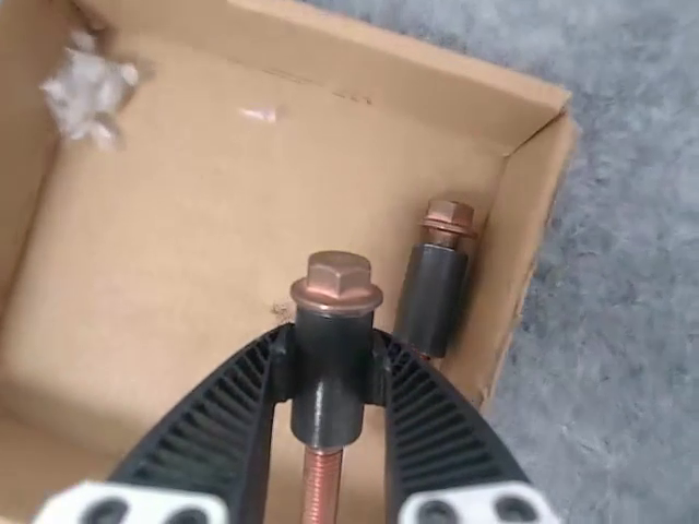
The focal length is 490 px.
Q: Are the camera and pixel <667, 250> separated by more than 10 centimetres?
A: Yes
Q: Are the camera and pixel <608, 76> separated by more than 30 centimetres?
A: No
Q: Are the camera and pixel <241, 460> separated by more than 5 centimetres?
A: Yes
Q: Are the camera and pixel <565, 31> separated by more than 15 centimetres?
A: Yes
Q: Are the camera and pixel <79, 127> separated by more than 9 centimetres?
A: Yes
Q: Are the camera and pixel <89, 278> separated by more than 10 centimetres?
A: Yes
